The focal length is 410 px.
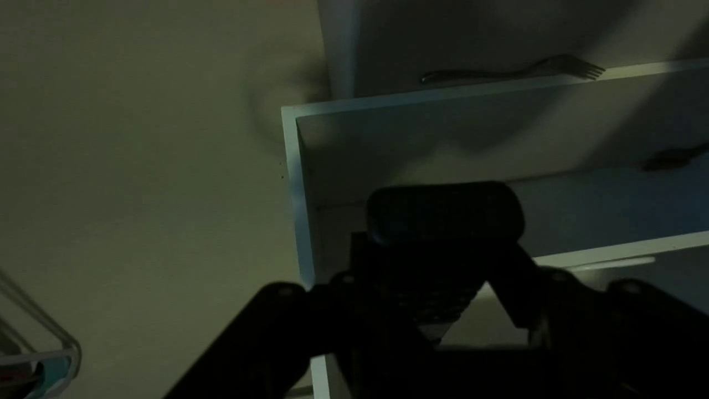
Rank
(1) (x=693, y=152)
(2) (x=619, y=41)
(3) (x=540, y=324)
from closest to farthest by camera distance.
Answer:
(3) (x=540, y=324), (2) (x=619, y=41), (1) (x=693, y=152)

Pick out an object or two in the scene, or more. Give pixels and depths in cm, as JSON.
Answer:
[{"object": "fork", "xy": [515, 72], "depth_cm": 40.0}, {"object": "black remote", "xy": [445, 213], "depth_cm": 13.0}]

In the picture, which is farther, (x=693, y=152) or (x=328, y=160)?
(x=693, y=152)

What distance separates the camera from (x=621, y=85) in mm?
446

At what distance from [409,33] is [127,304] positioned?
624 millimetres

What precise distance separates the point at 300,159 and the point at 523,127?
30.9 centimetres

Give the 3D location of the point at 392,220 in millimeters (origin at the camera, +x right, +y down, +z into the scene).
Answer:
(11, 6, 128)

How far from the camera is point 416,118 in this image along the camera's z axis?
44.9 cm

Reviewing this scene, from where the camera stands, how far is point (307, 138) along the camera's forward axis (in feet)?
1.486

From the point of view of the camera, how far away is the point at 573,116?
20.20 inches

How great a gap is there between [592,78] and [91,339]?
80.6cm

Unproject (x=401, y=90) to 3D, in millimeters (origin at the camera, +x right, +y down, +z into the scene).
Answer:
(45, -111, 407)

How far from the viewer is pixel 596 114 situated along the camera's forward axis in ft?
1.712

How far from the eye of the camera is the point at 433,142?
0.525 meters

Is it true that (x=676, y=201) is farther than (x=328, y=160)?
Yes

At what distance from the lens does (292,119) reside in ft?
1.315

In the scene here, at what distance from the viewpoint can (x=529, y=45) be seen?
0.363 meters

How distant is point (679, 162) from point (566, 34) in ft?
2.113
